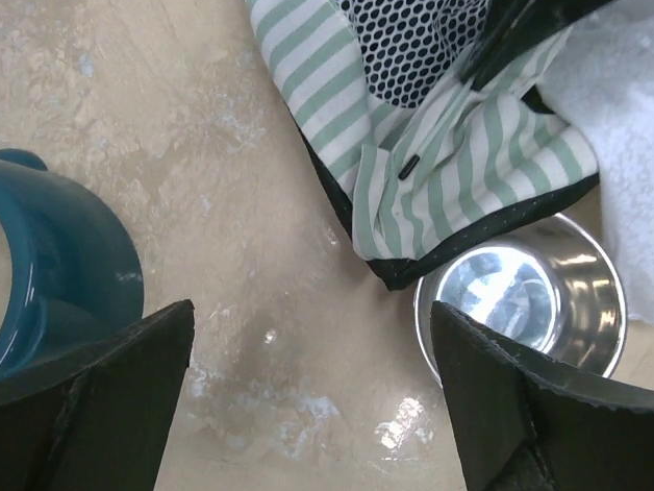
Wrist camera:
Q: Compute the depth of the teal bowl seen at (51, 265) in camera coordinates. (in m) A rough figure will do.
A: 0.17
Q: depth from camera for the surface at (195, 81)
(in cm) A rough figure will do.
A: 26
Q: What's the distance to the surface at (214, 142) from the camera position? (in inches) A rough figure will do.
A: 10
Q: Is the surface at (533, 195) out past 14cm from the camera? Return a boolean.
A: true
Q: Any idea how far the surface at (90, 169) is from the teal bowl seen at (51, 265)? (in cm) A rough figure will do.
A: 10
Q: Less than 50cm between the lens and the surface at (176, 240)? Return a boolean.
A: true
